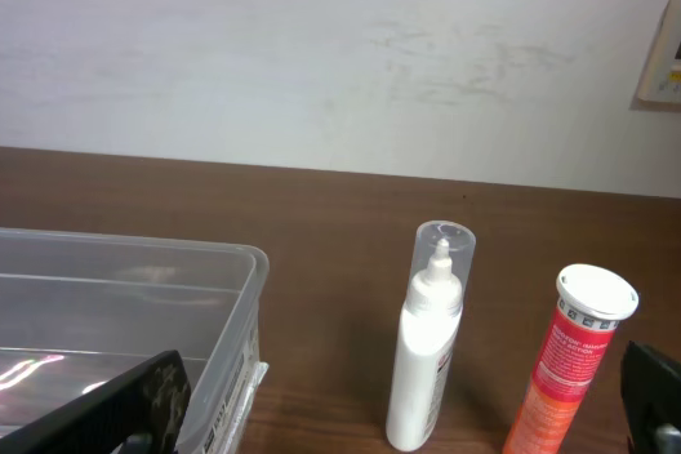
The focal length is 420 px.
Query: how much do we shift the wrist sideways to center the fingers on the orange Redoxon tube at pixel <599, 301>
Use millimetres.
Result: Just about 91 mm right.
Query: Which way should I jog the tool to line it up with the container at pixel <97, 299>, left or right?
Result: Looks like left.
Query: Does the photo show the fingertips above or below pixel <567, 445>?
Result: In the photo, the fingertips are above pixel <567, 445>.
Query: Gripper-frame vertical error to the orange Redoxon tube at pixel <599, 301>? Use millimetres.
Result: Shift 35 mm down.
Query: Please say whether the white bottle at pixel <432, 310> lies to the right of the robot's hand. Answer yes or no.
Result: yes
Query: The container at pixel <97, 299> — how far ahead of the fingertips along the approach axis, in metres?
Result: Something like 0.156 m.
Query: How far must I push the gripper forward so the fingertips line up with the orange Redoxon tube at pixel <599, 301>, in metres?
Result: 0.078 m.
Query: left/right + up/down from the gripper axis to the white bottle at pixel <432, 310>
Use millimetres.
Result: Move 23 mm right and 59 mm down.
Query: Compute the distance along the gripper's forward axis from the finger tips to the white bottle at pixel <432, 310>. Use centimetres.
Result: That'd be 10.4 cm.
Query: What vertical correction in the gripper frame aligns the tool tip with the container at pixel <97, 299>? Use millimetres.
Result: It's 92 mm down.
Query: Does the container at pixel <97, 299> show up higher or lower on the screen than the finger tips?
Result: In the picture, the container at pixel <97, 299> appears higher than the finger tips.
